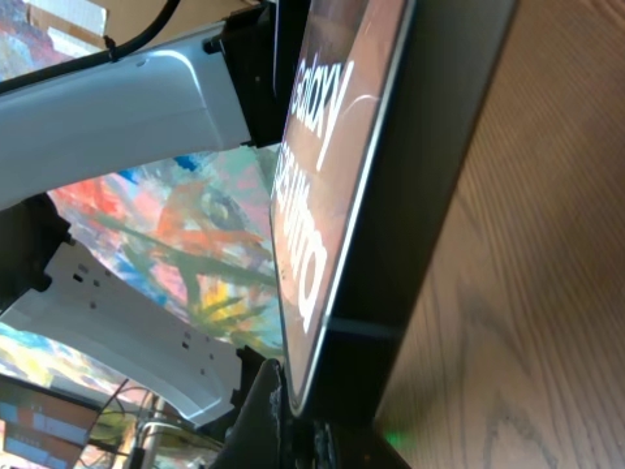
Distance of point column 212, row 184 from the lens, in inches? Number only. 38.3
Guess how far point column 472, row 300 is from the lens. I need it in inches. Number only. 15.3
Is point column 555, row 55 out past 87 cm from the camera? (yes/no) No.
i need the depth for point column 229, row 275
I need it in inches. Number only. 47.7
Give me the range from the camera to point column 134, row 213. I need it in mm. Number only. 1046
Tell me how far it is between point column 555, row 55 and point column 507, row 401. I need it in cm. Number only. 32.0
